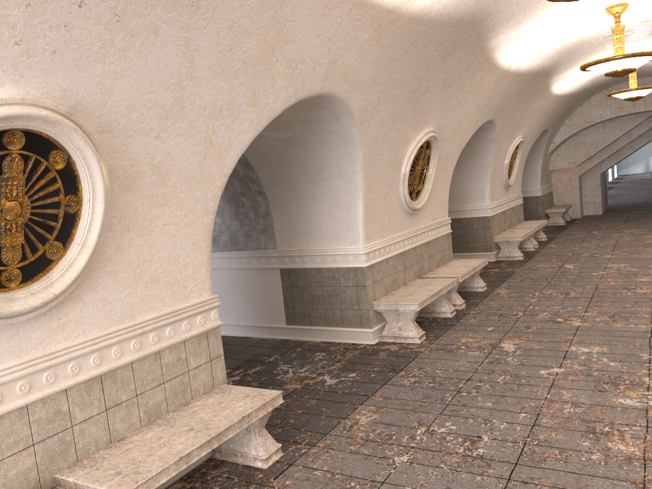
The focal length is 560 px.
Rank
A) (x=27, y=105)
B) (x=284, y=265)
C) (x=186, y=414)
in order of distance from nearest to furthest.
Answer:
(x=27, y=105)
(x=186, y=414)
(x=284, y=265)

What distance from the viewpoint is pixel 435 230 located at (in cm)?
909

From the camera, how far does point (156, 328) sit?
13.2 ft

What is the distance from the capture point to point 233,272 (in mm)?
7992

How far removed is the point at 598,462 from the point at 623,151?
17.3 metres

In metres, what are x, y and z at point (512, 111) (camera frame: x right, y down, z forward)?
(3.66, -2.62, 11.10)

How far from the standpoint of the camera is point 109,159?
137 inches

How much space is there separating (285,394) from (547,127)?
12596mm

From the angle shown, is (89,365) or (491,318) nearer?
(89,365)

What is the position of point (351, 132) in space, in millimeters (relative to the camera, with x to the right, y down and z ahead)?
(274, -1224, 6150)

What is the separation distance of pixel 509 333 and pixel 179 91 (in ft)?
16.1

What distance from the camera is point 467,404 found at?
16.1 feet

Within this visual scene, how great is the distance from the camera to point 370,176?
684cm

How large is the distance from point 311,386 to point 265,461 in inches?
63.9

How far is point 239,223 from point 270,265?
0.76 metres

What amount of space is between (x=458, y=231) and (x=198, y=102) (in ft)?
30.6

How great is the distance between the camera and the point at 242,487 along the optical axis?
3.94 metres

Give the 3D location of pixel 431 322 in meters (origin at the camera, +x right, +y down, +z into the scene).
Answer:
(1.44, 1.07, 7.72)

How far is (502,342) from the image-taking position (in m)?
6.50

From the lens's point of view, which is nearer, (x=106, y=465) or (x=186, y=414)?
(x=106, y=465)

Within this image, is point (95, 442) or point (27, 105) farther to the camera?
point (95, 442)

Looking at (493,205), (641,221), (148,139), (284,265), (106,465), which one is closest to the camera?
(106,465)

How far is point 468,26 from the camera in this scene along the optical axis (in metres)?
6.37
